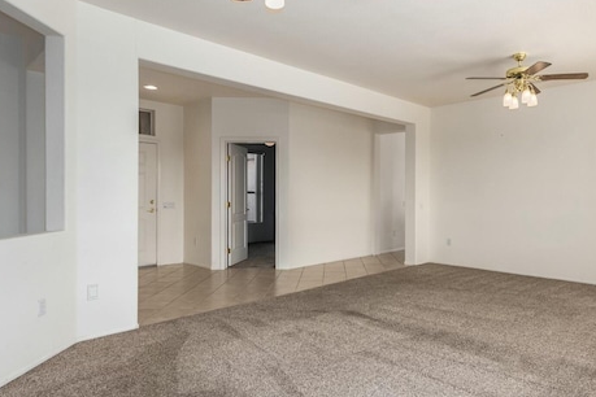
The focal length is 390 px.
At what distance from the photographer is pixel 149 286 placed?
17.3 ft

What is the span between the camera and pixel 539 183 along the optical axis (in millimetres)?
5254

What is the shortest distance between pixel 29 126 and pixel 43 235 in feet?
5.67

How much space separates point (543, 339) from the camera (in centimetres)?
300

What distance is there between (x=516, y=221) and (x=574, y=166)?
1.11 m

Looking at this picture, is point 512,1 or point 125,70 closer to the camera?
point 512,1

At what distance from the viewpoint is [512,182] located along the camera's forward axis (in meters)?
5.56

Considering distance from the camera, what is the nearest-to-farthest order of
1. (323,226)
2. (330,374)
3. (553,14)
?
(330,374) < (553,14) < (323,226)

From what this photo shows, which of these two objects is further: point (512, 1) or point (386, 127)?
point (386, 127)

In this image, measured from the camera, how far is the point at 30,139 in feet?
13.5

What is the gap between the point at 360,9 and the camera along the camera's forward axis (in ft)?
10.2

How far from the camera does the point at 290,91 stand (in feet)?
14.9

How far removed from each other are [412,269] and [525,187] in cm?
211

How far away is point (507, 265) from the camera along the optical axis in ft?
18.5

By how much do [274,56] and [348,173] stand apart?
10.5 feet

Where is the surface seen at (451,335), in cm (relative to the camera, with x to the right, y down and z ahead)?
(131, 116, 316)

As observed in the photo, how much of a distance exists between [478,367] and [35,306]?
10.1ft

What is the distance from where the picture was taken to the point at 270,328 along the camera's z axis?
3.45 meters

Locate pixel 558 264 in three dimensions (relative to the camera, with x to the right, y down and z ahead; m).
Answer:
(3.68, 0.93, 5.08)

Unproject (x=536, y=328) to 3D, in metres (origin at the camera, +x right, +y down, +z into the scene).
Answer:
(2.14, 1.16, 3.24)

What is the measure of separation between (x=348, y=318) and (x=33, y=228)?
3.16 meters

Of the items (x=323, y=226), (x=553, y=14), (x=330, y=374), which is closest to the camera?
(x=330, y=374)
